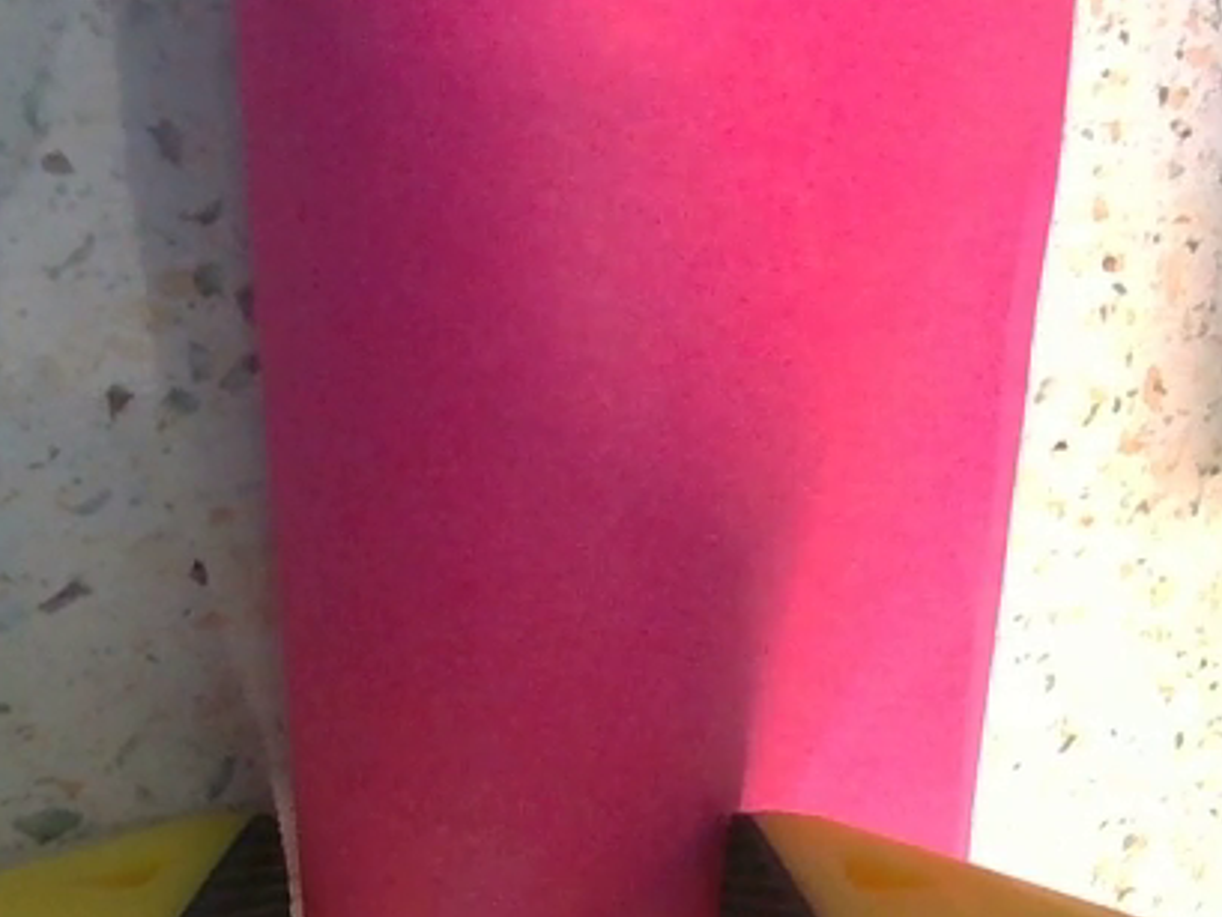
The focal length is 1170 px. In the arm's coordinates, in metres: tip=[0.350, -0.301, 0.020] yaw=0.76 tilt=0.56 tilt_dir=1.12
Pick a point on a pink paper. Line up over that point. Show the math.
Pink paper: at (655, 34)
Where the gripper would land: (496, 864)
Offset right in the image ≈ 0.013 m
Offset up in the image ≈ 0.063 m
Image right, in the arm's axes = (cos(yaw), sin(yaw)) = (cos(0.76), sin(0.76)) = (0.725, 0.689)
Image up, in the arm's axes = (-sin(yaw), cos(yaw)) = (-0.689, 0.725)
Move = offset right × image right + offset up × image up = 0.013 × (0.725, 0.689) + 0.063 × (-0.689, 0.725) = (-0.034, 0.055) m
Target = tip + move = (0.350, -0.301) + (-0.034, 0.055) = (0.316, -0.246) m
Distance to move = √((-0.034)² + 0.055²) = 0.065 m
Lined up before moving (within 0.02 m)? 0.065 ≥ 0.02, so no
